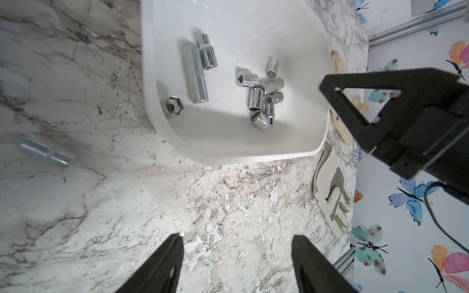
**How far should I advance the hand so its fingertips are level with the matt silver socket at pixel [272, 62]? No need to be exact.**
21 cm

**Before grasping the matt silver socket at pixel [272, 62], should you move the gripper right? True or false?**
true

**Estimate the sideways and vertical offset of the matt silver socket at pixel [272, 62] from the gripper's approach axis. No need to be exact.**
right 5 cm, up 9 cm

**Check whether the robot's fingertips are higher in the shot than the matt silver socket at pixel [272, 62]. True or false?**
false

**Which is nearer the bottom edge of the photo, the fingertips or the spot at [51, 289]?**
the spot at [51, 289]

